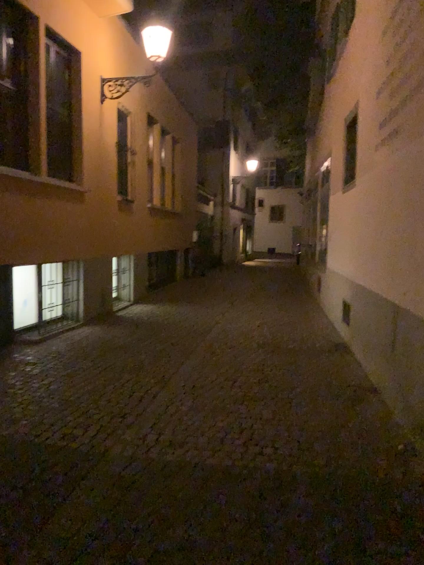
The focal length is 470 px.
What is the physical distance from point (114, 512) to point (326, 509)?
46.0 inches

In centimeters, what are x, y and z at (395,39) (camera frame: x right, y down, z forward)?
(156, -201, 398)

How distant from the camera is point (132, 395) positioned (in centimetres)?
436

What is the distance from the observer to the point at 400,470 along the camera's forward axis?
2955mm

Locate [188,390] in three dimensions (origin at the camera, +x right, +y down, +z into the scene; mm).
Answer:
(-224, 1096, 4500)

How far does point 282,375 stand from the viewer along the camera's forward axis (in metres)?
4.98

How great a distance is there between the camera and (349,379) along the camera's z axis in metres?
4.80

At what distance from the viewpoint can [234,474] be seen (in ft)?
9.86

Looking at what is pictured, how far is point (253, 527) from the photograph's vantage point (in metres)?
2.44

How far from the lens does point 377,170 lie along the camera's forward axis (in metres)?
4.43

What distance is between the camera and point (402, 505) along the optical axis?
8.53ft

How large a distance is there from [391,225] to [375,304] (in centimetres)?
81

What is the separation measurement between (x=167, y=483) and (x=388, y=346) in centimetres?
223

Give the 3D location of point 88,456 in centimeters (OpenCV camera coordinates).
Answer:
(-84, 123, 321)

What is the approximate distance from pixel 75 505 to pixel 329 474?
155 centimetres

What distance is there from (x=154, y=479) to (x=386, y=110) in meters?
3.57

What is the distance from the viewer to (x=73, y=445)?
336cm
